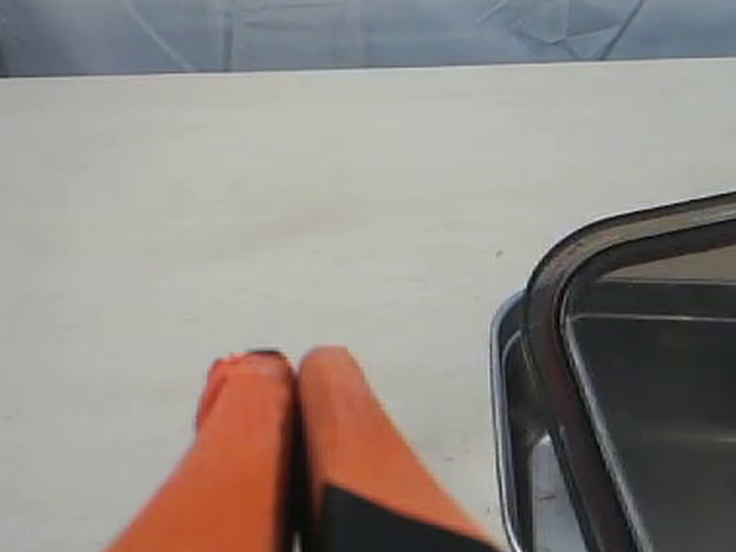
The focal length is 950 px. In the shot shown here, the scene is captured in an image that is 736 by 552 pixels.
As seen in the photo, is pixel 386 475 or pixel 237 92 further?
pixel 237 92

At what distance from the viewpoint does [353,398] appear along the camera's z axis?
0.340 ft

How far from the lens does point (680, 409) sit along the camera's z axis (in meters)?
0.389

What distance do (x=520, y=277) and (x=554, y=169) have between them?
0.352ft

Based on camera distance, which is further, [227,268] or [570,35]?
[570,35]

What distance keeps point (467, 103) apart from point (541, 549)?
344mm

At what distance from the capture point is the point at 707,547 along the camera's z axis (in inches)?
13.88

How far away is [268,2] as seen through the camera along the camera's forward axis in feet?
2.363

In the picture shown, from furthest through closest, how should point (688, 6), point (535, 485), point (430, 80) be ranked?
point (688, 6)
point (430, 80)
point (535, 485)

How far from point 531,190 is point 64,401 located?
0.909ft

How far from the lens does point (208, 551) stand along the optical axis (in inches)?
2.98

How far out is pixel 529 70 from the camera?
0.670 m

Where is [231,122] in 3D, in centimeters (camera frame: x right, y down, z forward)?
(-8.9, -10.0, 61.3)

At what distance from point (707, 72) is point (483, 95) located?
0.155 metres

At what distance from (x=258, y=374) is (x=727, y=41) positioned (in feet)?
2.353

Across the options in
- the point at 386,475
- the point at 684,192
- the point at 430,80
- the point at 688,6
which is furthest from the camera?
the point at 688,6

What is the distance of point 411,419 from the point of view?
1.320ft

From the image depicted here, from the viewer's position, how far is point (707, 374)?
38.1cm

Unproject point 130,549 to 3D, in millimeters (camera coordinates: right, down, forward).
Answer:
(-19, 21, 76)

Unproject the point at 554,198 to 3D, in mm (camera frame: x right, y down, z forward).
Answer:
(102, -43, 535)

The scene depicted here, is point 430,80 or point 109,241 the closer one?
point 109,241

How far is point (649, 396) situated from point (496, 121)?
27.0 cm

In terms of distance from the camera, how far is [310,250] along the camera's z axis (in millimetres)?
497
